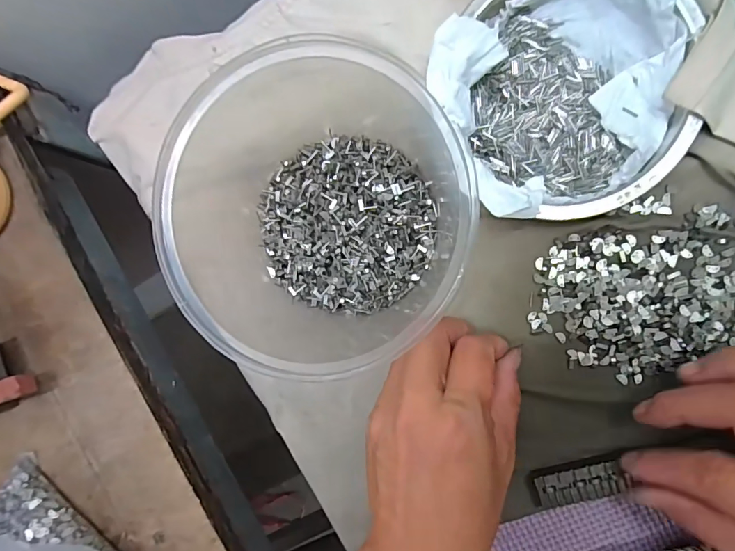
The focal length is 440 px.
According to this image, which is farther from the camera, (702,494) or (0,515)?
(0,515)

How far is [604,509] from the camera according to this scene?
0.752 ft

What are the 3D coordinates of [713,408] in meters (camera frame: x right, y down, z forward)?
(0.142, 0.054, 0.170)

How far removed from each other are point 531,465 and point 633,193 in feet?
0.500

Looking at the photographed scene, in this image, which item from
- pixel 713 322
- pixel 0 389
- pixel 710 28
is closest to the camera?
pixel 710 28

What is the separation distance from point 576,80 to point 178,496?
0.315 metres

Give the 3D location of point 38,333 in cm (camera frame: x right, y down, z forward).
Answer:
(-19.3, 3.5, 27.3)

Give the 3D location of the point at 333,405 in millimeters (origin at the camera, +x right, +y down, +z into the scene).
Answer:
(-19, 78, 262)

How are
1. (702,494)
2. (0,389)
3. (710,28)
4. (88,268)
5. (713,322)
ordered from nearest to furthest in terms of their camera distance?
(702,494)
(710,28)
(713,322)
(0,389)
(88,268)

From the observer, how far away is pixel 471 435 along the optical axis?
0.171 m

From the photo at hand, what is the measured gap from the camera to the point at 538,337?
232 mm

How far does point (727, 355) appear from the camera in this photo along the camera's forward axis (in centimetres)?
17.8

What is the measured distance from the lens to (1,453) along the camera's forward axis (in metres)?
0.282

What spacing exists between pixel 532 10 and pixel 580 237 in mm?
121

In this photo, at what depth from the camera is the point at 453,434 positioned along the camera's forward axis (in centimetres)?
17.3

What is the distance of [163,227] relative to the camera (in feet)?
0.675

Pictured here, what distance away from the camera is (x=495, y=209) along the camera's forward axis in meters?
0.209

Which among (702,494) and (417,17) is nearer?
(702,494)

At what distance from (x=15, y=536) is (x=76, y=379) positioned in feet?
0.285

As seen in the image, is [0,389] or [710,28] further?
[0,389]

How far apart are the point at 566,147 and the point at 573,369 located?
0.386 ft

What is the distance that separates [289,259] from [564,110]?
168 millimetres

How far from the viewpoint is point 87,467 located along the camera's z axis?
0.268m
